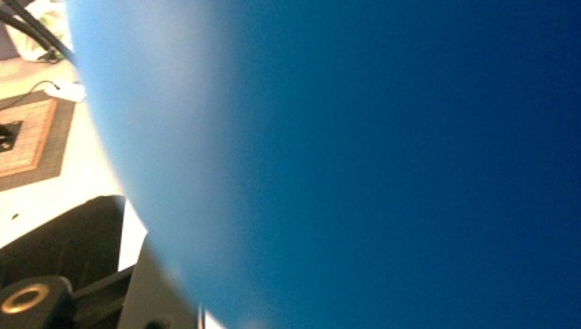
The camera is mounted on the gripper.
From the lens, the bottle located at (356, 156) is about 4.6cm away.
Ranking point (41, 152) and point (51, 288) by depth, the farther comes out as point (41, 152).
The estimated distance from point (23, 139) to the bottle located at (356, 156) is 174.6cm.
